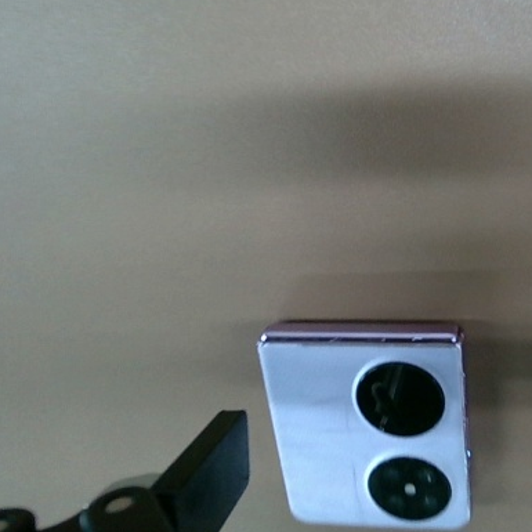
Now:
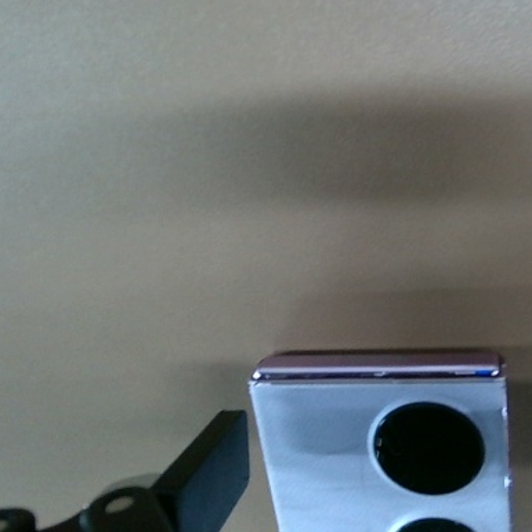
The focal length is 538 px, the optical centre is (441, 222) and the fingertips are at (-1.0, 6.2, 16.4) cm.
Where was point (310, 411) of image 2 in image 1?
[306, 367]
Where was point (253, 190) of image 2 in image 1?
[262, 172]
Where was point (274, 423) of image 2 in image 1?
[277, 376]
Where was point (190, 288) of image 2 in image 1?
[209, 261]
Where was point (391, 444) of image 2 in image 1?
[370, 395]
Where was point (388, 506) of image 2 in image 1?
[369, 446]
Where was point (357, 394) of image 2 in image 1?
[343, 354]
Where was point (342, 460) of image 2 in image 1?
[331, 407]
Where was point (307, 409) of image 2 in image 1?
[303, 365]
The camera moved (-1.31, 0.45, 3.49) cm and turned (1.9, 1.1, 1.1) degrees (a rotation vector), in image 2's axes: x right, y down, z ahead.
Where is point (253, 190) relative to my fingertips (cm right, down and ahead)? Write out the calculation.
Match in image 1: (262, 172)
Lens distortion: small
With the camera's turn undone = (262, 172) rotated by (-1.9, -1.1, -1.1) degrees = (250, 193)
Disparity in x = 250 − 253 = -3 px, too small to triangulate
Estimated depth ≈ 15.0 cm
Right of the camera = (x − centre x) × depth ÷ focal length = (253 − 441) × 15.0 ÷ 538 = -5.2 cm
Down from the camera = (y − centre y) × depth ÷ focal length = (190 − 222) × 15.0 ÷ 538 = -0.9 cm
From the fingertips = (right, down, depth) − fingertips = (-5.2, -0.9, 15.0) − (-1.0, 6.2, 16.4) = (-4.2, -7.1, -1.4) cm
Would the fingertips close on that exact spot? no
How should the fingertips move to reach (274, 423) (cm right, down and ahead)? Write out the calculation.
Match in image 1: (277, 376)
Lens distortion: small
With the camera's turn undone = (277, 376) rotated by (-1.9, -1.1, -1.1) degrees = (267, 400)
Disparity in y = 400 − 423 = -23 px
Pixels from centre = 400 − 222 = 178 px
Depth = (focal length × move down − pixels from centre × move ahead) ÷ disparity = (538 × 0.45 − 178 × 3.49) ÷ (-23) = (242.1 − 621.22) ÷ (-23) = -379.12 ÷ (-23) = 16.5 cm
Right of the camera = (x − centre x) × depth ÷ focal length = (274 − 441) × 16.5 ÷ 538 = -5.1 cm
Down from the camera = (y − centre y) × depth ÷ focal length = (423 − 222) × 16.5 ÷ 538 = 6.2 cm
From the fingertips = (right, down, depth) − fingertips = (-5.1, 6.2, 16.5) − (-1.0, 6.2, 16.4) = (-4.1, 0.0, 0.1) cm
Would the fingertips close on that exact spot? maybe
